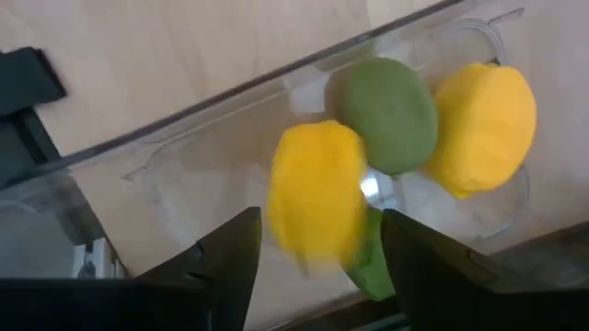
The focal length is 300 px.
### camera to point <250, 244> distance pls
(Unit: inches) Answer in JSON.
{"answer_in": 3.4}

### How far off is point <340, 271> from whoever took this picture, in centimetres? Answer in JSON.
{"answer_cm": 20.8}

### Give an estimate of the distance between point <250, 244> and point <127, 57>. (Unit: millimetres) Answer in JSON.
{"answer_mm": 134}

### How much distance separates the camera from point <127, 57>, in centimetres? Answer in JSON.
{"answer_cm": 15.8}

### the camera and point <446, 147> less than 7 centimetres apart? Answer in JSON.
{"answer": false}

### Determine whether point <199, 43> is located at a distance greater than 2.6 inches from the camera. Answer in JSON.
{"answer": true}

